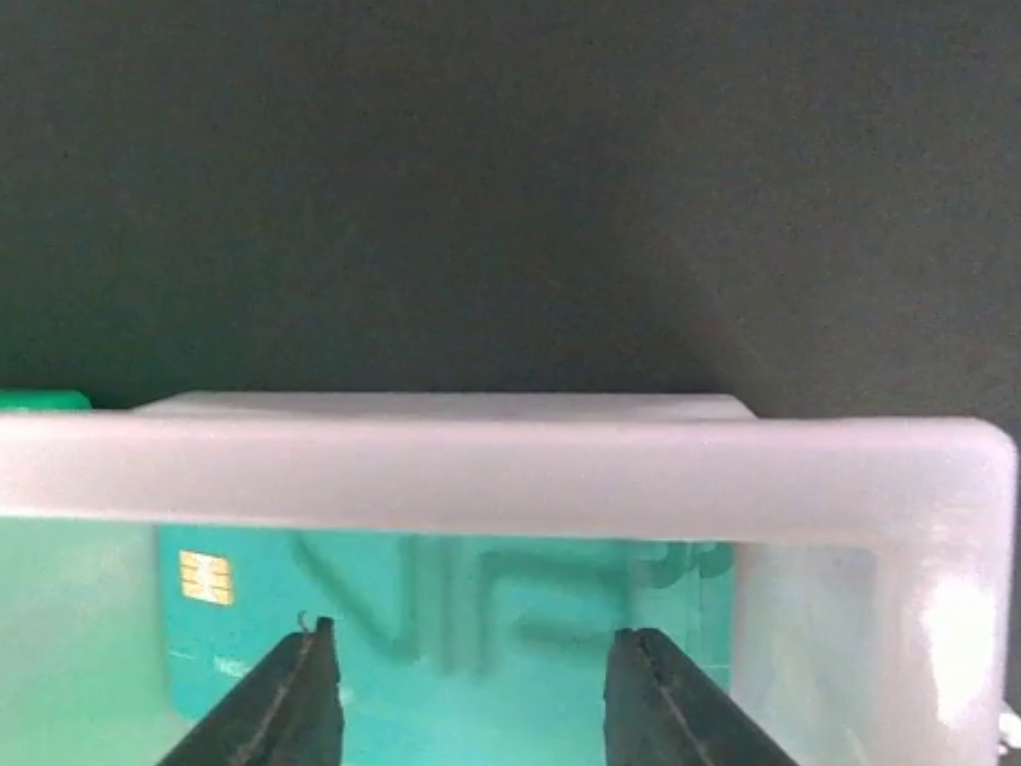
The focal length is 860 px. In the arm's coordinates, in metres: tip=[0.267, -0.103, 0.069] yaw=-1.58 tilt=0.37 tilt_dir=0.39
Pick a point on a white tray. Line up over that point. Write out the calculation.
White tray: at (392, 473)
Spot straight below the gripper: (510, 556)
Gap right in the picture ≈ -0.005 m
Gap up in the picture ≈ 0.027 m
Picture right, in the arm's axes = (cos(yaw), sin(yaw)) = (cos(-1.58), sin(-1.58)) = (-0.009, -1.000)
Picture up, in the arm's axes = (-sin(yaw), cos(yaw)) = (1.000, -0.009)
Move = gap right × picture right + gap up × picture up = -0.005 × (-0.009, -1.000) + 0.027 × (1.000, -0.009) = (0.027, 0.005) m
Target = tip + move = (0.267, -0.103) + (0.027, 0.005) = (0.294, -0.098) m
Distance to move = √(0.027² + 0.005²) = 0.027 m
Already lined up (within 0.02 m)? 0.027 ≥ 0.02, so no
